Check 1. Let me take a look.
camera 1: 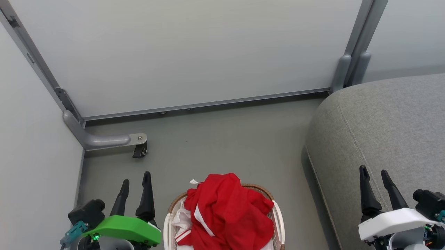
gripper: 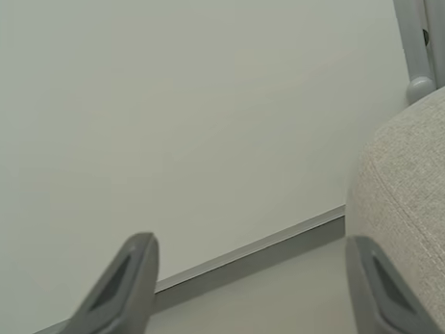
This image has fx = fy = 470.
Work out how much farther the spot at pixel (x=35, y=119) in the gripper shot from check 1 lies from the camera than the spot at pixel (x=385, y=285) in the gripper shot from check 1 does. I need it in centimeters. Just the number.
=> 57.5
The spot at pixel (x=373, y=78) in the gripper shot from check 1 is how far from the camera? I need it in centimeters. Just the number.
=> 68.6
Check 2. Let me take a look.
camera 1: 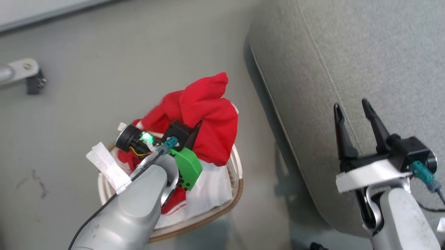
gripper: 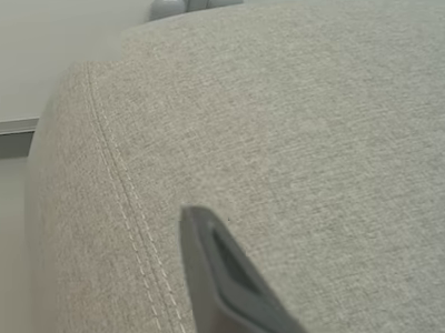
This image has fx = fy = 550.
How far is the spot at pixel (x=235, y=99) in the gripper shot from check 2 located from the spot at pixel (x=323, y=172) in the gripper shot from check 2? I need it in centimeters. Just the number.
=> 6.3
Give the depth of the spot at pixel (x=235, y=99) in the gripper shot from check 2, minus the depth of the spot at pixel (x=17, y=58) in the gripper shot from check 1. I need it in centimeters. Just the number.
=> -33.8
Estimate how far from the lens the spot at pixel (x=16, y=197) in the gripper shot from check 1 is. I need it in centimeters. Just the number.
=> 71.6
